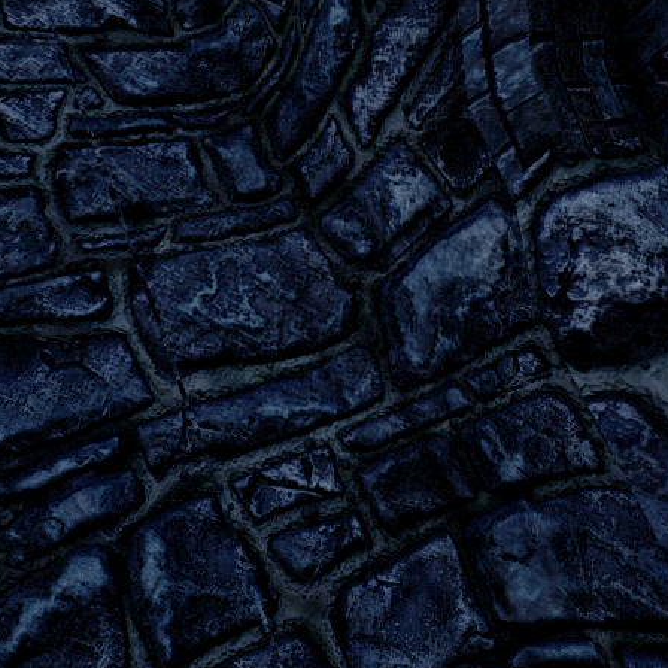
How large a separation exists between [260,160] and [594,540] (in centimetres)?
274

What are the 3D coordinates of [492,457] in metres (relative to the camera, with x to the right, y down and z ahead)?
(0.79, 0.60, 2.50)

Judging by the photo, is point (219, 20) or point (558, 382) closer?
point (558, 382)

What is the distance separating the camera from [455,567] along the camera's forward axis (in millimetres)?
2608

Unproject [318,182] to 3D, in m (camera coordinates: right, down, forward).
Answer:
(-0.11, -0.97, 2.96)

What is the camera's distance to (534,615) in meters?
2.50

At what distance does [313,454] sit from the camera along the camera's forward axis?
8.44 ft

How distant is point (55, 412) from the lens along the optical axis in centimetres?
213

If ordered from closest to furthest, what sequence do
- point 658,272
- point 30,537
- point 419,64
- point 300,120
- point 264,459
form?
point 658,272 → point 30,537 → point 419,64 → point 264,459 → point 300,120

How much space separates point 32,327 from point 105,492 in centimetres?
86

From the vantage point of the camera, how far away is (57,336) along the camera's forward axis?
2.24m

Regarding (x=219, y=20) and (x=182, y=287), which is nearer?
(x=182, y=287)

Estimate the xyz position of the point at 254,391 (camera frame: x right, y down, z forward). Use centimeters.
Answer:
(-43, 30, 256)

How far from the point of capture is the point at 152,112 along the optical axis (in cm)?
295

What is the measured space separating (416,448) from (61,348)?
191 centimetres

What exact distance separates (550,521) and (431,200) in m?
1.59

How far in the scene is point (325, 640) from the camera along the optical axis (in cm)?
228

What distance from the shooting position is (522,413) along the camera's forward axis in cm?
227

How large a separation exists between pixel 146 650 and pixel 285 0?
136 inches

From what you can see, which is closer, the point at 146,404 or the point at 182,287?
the point at 146,404

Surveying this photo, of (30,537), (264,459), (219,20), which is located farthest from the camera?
(219,20)

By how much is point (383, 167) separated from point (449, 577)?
216 cm

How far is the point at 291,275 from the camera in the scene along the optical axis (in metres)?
2.92
